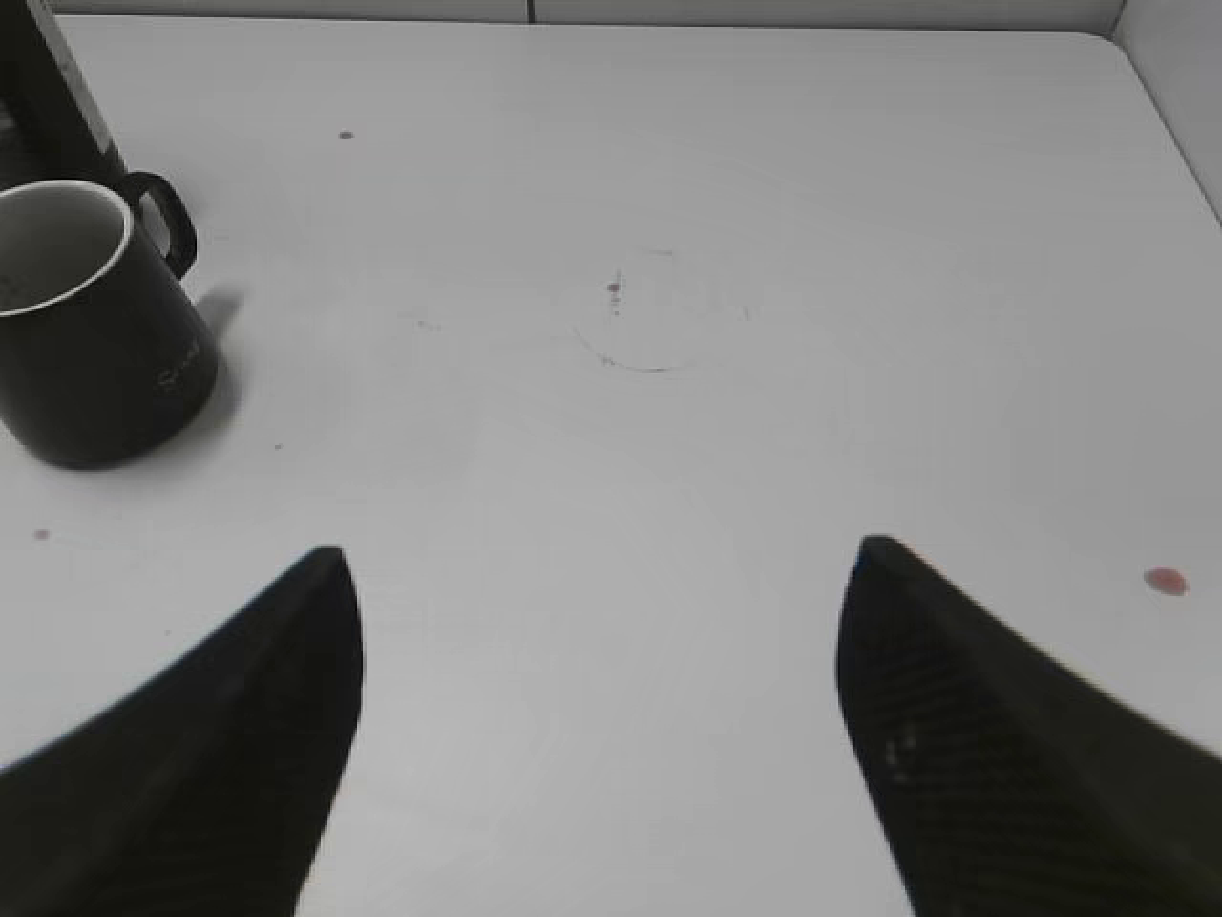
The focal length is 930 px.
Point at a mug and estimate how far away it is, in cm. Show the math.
Pixel: (107, 352)
Edge pixels: (109, 190), (109, 463)
Size in the image = 463 − 190 = 273 px
Physical size ≈ 11.2 cm
Depth = focal length × physical size ÷ size in the image = 930 × 11.2 ÷ 273 = 38.2 cm
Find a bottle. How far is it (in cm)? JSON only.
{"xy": [52, 128], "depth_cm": 44.0}
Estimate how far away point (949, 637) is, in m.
0.09
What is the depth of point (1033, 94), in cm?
56.7
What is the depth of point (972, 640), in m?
0.09
